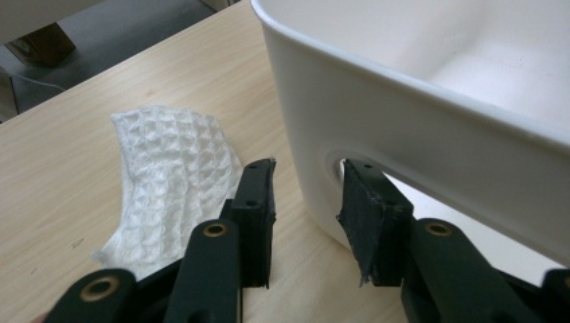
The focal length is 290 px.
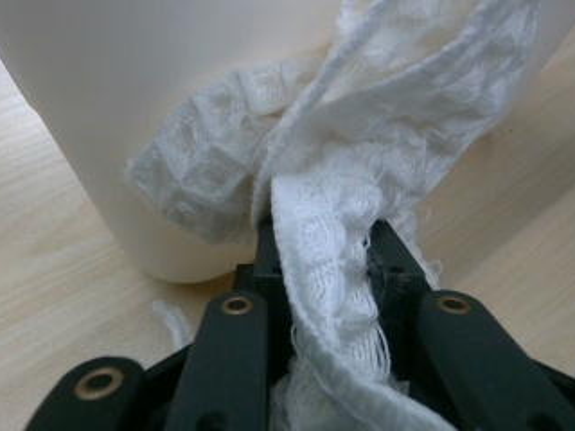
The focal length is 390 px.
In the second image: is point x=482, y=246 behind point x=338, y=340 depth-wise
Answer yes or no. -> Yes.
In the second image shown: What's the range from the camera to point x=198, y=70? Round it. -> 3 inches.
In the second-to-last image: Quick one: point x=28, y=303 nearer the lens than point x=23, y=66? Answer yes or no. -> Yes.
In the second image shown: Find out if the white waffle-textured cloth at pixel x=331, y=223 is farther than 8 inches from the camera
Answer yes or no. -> No.
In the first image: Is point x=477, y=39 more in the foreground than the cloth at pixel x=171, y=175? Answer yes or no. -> No.
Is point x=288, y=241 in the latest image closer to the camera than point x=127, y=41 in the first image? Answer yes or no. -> Yes.
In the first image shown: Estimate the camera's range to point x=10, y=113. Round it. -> 53 inches.
